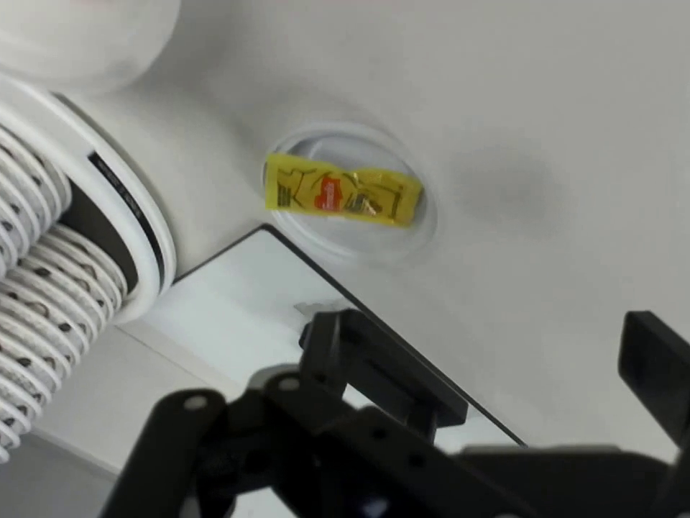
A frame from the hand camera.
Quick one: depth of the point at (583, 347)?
311mm
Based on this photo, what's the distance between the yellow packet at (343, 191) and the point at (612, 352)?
200mm
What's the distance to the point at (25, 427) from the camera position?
315mm
